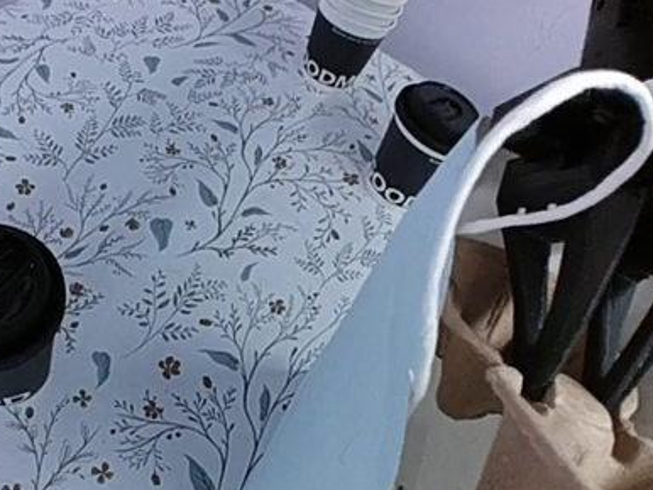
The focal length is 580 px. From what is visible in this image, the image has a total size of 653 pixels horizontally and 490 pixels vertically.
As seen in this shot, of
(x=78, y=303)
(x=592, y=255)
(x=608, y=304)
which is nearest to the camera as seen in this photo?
(x=592, y=255)

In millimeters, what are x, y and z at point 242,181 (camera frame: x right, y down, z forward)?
(-77, -59, 530)

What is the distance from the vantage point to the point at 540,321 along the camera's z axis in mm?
199

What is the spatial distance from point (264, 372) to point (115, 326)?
11.7cm

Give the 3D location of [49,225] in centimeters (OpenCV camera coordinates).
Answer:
(-22.2, -1.7, 42.7)

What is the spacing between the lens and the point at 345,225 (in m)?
0.546

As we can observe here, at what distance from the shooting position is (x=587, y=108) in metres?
0.173

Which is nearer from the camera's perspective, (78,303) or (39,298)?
(39,298)

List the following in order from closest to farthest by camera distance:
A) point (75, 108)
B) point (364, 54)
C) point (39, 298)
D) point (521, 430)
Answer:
point (521, 430), point (39, 298), point (75, 108), point (364, 54)

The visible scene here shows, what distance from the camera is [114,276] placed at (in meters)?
0.425

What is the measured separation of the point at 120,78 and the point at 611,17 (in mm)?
489

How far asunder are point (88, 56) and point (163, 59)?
8.2 centimetres

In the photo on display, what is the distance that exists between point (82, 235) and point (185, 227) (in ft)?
0.288

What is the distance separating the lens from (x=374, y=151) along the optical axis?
0.627 m

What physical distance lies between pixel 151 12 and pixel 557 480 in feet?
2.197

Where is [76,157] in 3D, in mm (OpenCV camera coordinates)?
(-220, -79, 475)

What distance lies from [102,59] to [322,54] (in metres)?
0.241

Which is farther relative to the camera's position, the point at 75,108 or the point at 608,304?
the point at 75,108

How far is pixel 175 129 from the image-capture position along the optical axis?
1.764 ft

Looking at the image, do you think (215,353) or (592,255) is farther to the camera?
(215,353)

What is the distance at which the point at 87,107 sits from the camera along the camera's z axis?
0.513 meters

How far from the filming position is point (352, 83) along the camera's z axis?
68.9 cm

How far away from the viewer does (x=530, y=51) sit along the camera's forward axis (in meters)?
0.729
